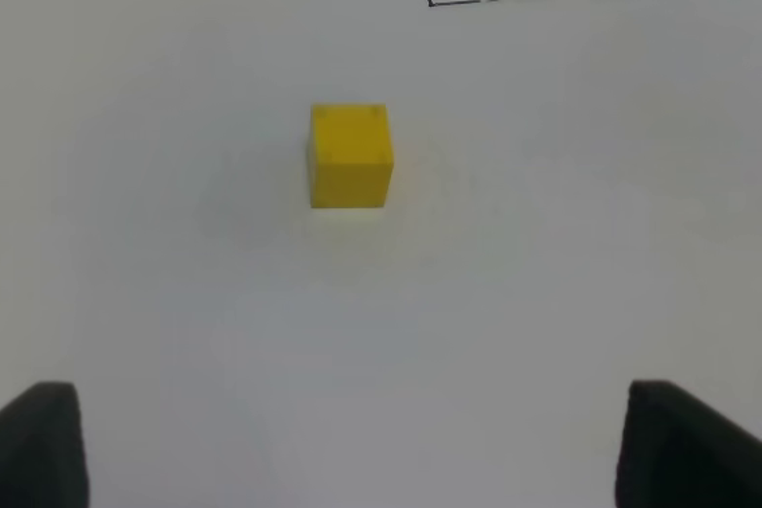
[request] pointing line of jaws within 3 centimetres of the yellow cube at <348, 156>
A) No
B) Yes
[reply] A) No
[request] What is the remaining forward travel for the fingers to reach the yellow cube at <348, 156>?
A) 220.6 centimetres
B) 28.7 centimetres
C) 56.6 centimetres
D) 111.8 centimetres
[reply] B) 28.7 centimetres
